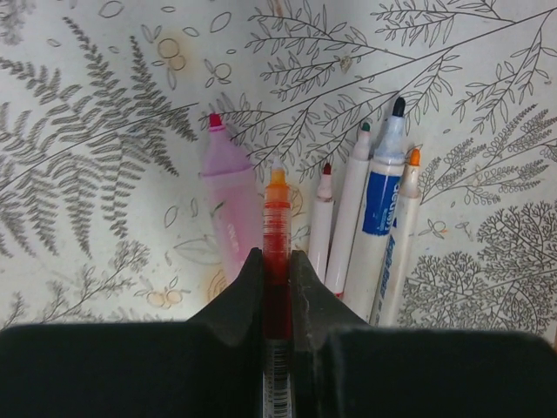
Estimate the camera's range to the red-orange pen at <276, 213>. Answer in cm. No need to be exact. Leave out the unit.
13

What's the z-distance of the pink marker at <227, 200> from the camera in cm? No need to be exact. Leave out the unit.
17

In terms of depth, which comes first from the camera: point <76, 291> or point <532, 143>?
point <532, 143>

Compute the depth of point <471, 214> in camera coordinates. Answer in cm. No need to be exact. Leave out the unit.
18

